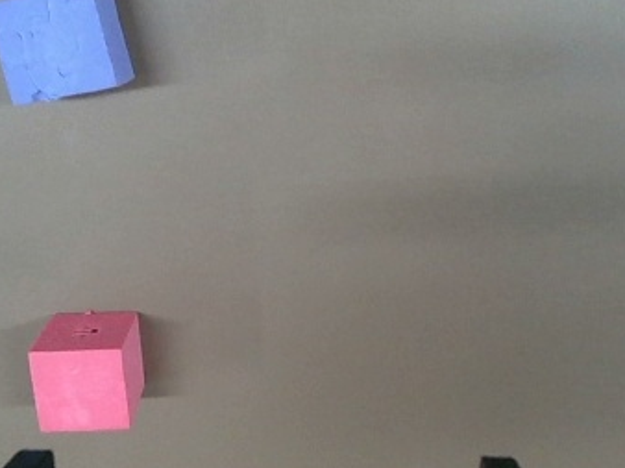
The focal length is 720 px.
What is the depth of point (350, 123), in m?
0.487
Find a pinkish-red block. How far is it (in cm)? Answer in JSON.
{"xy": [87, 356], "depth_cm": 46.0}
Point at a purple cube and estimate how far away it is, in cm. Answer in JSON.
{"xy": [58, 37], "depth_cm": 40.4}
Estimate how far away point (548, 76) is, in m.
0.485
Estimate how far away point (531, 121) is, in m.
0.493
